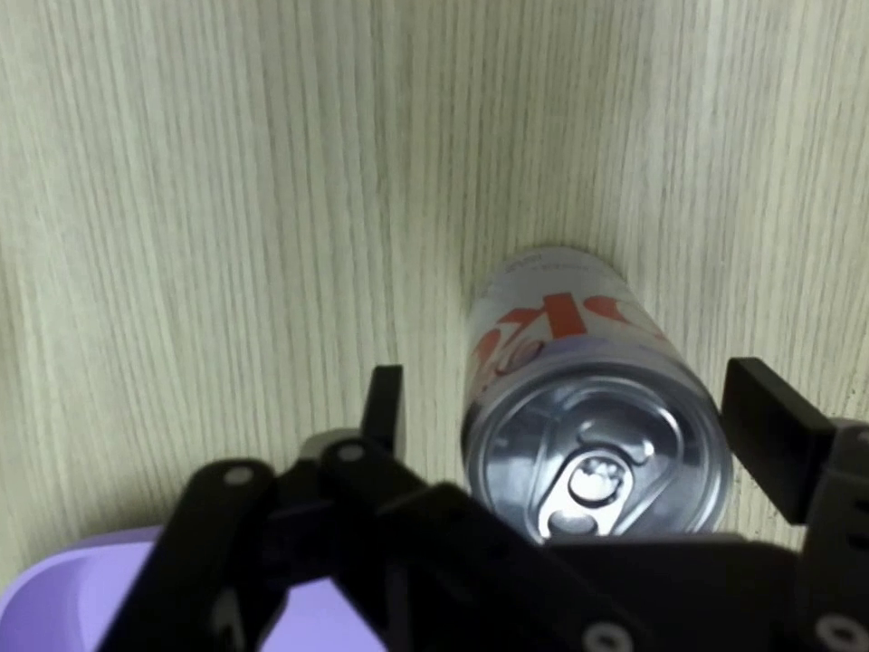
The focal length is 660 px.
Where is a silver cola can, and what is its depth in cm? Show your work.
Location: (599, 460)
Endpoints: (466, 399), (703, 385)
Span in the image = √((703 - 466)² + (399 - 385)²) = 237 px
Physical span ≈ 5.0 cm
Distance from the camera = focal length × physical span / span in the image = 660 × 5.0 / 237 = 13.9 cm
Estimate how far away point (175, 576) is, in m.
0.086
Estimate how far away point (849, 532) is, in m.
0.084
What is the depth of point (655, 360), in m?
0.137
